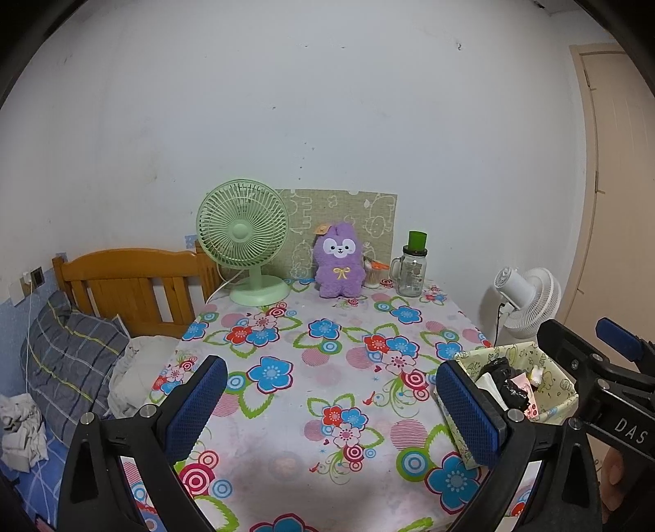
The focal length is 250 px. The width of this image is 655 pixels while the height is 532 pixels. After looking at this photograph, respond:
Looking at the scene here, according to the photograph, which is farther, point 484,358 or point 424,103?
point 424,103

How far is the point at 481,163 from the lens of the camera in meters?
0.69

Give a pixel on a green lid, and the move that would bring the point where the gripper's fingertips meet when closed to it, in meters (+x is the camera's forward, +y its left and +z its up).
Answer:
(417, 241), offset (0.533, -0.243, 0.158)

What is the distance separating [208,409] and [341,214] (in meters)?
0.72

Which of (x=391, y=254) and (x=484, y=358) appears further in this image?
(x=391, y=254)

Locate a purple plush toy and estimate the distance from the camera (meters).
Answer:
(339,265), 0.684 meters

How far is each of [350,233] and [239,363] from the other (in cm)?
48.4

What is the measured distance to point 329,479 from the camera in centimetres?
24.8

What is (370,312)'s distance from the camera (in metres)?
0.64

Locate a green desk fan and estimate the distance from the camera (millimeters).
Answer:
(246, 249), 543 millimeters

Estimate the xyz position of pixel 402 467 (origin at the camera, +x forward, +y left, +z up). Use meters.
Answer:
(0.259, -0.095, -0.240)

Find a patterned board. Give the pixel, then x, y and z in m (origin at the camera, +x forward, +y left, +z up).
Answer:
(369, 212), at (0.755, -0.121, 0.228)

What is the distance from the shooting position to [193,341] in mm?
484

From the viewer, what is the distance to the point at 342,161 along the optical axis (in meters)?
0.68

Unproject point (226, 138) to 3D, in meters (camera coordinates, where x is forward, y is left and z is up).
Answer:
(0.617, 0.313, 0.445)

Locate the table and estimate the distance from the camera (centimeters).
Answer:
(287, 393), 38.4 centimeters

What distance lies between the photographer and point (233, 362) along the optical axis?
0.44m

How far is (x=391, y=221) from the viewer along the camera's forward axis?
76.9 centimetres

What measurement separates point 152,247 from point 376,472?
36.07 inches

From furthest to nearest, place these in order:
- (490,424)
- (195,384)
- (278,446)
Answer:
(278,446) > (195,384) > (490,424)

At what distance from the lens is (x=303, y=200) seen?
28.51 inches

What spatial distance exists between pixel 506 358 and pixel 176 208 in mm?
937
